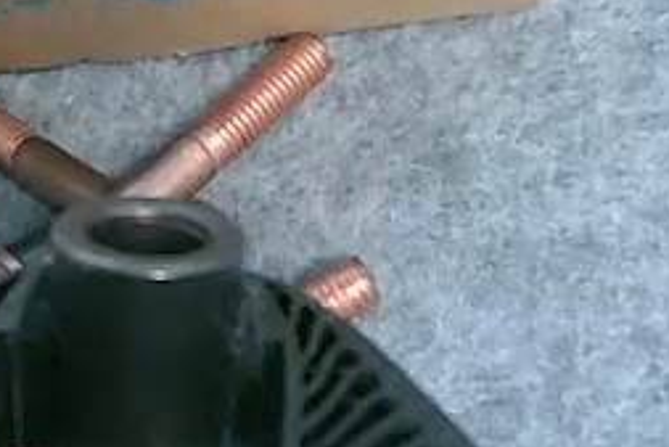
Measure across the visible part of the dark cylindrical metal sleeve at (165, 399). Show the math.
Real size ≈ 1.8 cm
Edge pixels: (51, 399), (234, 399)
Apparent size = 234 − 51 = 183 px
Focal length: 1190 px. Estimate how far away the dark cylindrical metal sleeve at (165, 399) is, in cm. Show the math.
Depth = focal length × real size ÷ apparent size = 1190 × 1.8 ÷ 183 = 11.7 cm
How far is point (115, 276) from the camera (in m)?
0.11
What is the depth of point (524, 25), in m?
0.21
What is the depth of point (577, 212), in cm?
19.0
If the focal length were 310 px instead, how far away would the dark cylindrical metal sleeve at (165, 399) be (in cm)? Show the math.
Depth = focal length × real size ÷ apparent size = 310 × 1.8 ÷ 183 = 3.0 cm
